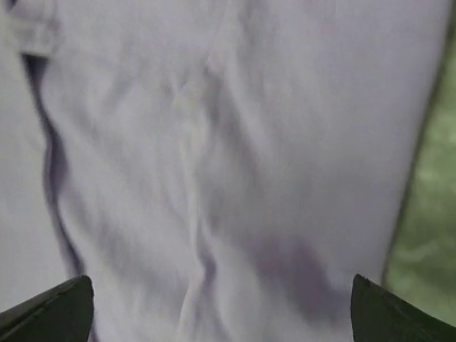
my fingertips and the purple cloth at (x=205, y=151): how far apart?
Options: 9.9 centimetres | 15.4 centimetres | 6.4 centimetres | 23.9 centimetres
6.4 centimetres
